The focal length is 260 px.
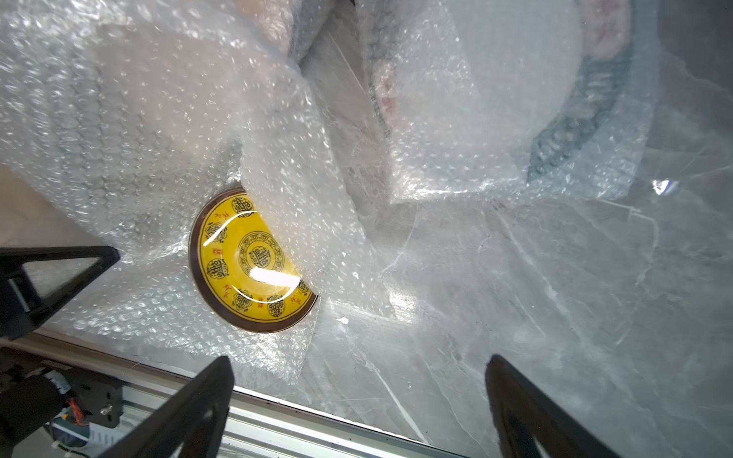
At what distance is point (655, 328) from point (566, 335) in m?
0.079

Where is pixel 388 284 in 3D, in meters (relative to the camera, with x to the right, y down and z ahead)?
(0.031, 0.061, 0.279)

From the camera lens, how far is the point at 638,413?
0.879 feet

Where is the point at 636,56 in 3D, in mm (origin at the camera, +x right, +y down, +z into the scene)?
(200, -113, 185)

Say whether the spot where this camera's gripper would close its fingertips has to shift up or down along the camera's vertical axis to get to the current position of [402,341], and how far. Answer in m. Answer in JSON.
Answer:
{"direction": "down", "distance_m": 0.072}

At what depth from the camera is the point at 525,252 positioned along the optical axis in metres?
0.255

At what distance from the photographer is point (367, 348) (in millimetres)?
296

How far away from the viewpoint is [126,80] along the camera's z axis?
14.2 centimetres

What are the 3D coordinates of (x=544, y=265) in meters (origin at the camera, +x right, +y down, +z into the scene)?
(0.184, 0.038, 0.255)

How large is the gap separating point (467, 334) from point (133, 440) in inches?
11.12

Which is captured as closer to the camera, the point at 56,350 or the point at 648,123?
the point at 648,123

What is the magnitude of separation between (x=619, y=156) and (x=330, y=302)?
11.36 inches

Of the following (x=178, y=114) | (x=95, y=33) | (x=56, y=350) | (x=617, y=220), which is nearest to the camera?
(x=95, y=33)

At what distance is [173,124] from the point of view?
0.181 meters

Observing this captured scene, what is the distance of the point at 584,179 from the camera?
0.705 feet

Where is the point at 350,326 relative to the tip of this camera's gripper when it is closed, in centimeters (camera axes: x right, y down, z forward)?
(-1.1, 5.8, 19.9)

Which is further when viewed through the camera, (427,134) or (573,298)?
(573,298)

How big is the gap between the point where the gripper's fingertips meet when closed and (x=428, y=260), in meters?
0.189

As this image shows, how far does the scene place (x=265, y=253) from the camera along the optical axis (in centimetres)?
28.3

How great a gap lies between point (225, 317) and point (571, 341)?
1.221ft

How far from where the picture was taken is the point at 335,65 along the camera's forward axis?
0.247m

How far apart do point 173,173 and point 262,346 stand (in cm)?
20.9

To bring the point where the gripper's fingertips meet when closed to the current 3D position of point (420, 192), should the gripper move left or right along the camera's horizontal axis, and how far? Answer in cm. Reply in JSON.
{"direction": "right", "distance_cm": 5.0}

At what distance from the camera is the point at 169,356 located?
33.8 cm

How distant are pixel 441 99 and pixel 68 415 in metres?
0.598

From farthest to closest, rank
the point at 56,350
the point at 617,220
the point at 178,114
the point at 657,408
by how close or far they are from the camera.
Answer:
the point at 56,350
the point at 657,408
the point at 617,220
the point at 178,114

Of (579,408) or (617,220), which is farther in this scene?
(579,408)
